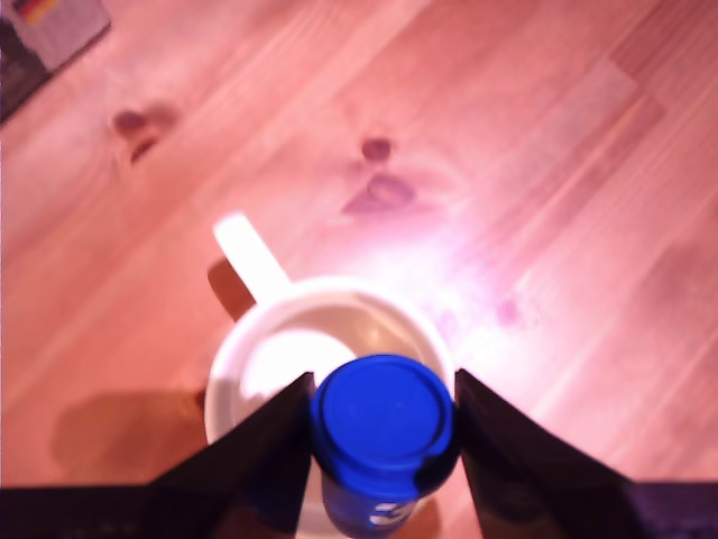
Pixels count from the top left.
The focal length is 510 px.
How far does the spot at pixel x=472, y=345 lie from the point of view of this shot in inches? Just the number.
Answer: 10.2
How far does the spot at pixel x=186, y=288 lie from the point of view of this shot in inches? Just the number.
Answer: 10.1
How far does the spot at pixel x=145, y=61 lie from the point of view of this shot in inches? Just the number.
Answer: 10.9
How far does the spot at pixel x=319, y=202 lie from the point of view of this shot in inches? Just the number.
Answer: 10.5
